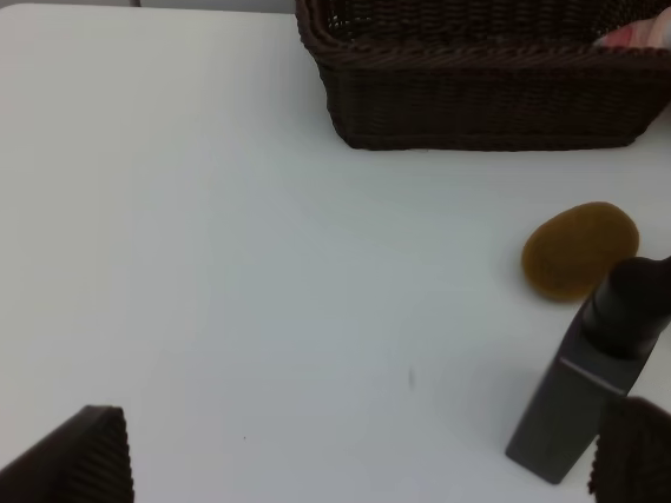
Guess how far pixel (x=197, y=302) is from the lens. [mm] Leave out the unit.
501
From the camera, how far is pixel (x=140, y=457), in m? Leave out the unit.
0.423
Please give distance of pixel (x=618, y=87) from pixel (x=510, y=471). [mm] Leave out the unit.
301
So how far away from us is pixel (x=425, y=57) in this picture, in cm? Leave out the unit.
50.4
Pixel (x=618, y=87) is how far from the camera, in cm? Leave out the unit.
54.4
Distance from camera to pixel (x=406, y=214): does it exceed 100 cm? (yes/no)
no
